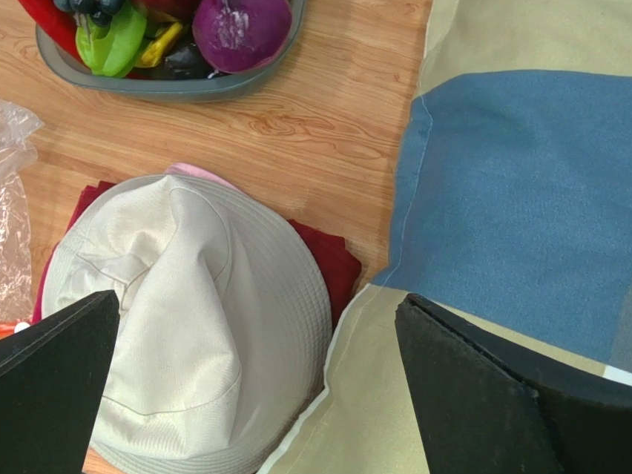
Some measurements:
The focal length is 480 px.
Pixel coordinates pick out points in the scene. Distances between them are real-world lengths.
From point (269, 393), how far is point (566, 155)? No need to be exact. 23 cm
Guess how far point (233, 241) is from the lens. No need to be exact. 32 cm
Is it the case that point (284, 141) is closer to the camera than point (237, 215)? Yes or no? No
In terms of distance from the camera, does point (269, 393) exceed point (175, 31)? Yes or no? No
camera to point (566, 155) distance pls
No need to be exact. 29 cm
